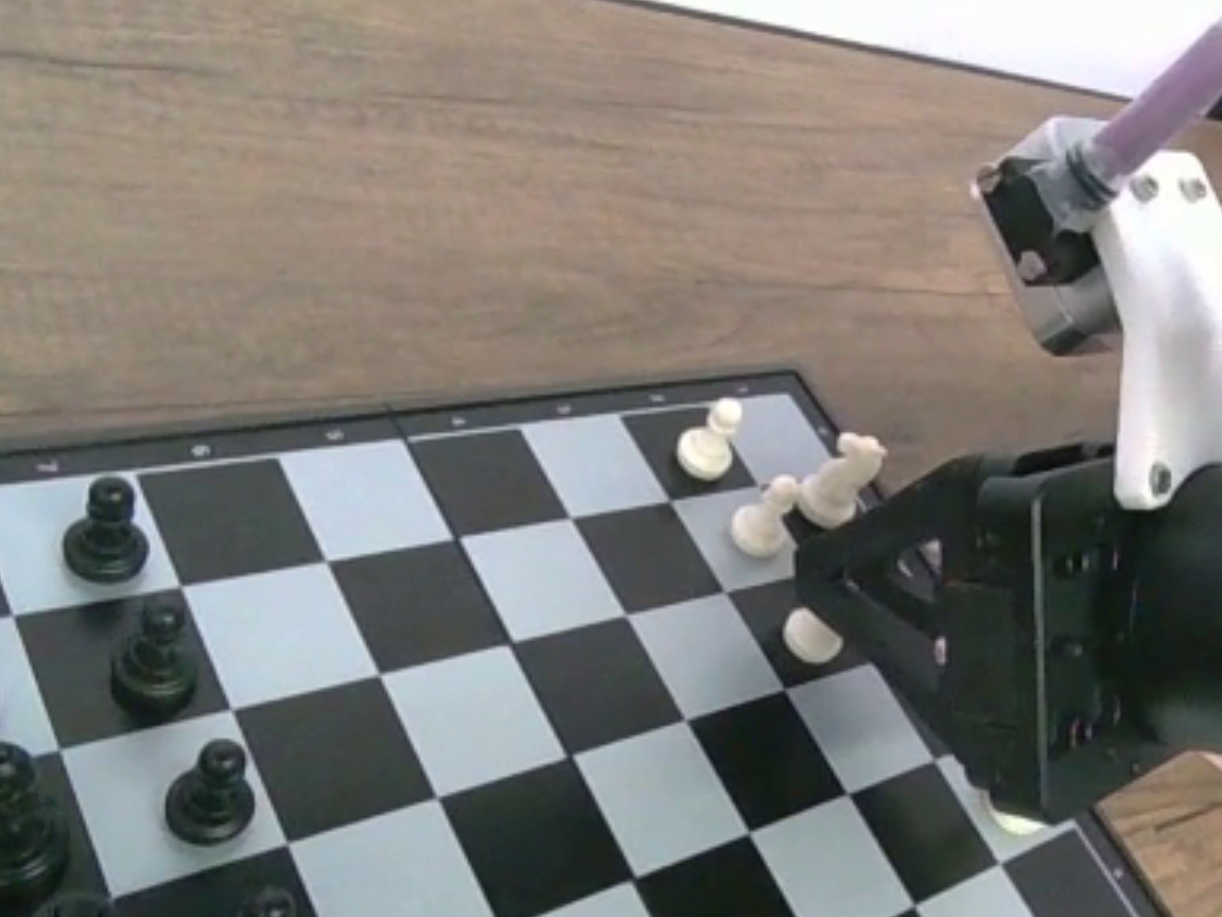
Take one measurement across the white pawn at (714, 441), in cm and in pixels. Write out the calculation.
True size ~ 2.3 cm
Opposite edges: (686, 470), (742, 414)
Apparent size = sqrt((742 - 686)**2 + (470 - 414)**2) = 79 px
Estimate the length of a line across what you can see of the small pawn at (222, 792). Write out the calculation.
True size ~ 1.4 cm
Opposite edges: (170, 792), (252, 792)
Apparent size = 252 - 170 = 82 px
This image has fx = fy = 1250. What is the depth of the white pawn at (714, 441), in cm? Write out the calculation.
Distance = focal length * true size / apparent size = 1250 * 2.3 / 79 = 36.4 cm
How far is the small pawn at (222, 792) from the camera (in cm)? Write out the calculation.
Distance = focal length * true size / apparent size = 1250 * 1.4 / 82 = 21.3 cm
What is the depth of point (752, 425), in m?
0.378
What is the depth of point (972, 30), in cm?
68.1
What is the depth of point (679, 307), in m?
0.423
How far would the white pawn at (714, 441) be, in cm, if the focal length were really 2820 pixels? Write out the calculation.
Distance = focal length * true size / apparent size = 2820 * 2.3 / 79 = 82.1 cm
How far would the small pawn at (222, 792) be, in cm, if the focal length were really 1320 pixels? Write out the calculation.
Distance = focal length * true size / apparent size = 1320 * 1.4 / 82 = 22.5 cm
